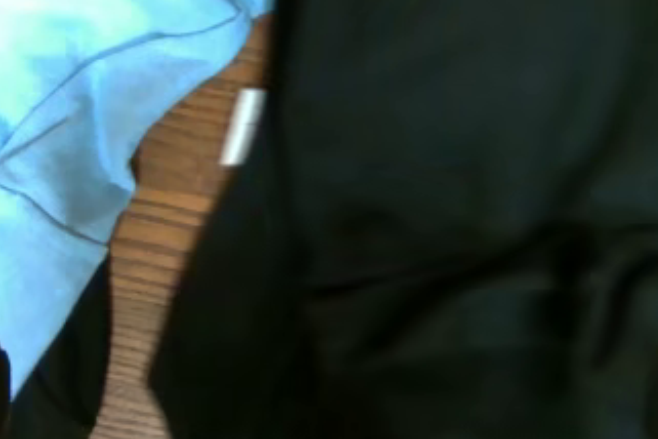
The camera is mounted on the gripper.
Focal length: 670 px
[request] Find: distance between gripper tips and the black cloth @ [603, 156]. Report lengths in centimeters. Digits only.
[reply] 15.4
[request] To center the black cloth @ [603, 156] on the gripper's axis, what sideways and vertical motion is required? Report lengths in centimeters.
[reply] 9.0 to the right, 3.0 down
